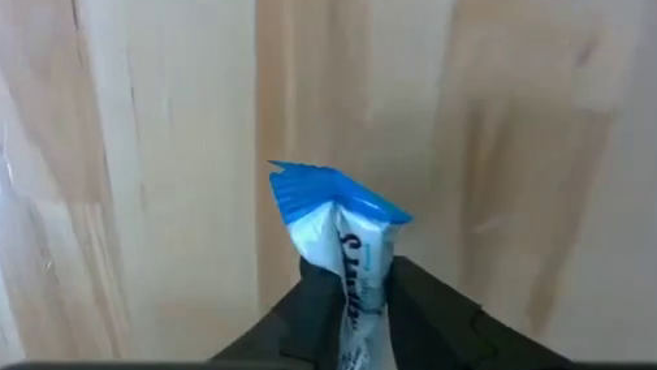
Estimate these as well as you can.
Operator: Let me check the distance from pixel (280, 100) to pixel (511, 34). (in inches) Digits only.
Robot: 2.3
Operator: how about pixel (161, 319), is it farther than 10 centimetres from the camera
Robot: Yes.
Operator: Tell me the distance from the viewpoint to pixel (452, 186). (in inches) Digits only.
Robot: 4.5
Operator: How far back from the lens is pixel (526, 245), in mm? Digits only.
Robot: 118
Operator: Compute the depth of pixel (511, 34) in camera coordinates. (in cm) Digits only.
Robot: 9.9
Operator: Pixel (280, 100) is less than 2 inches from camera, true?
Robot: No.
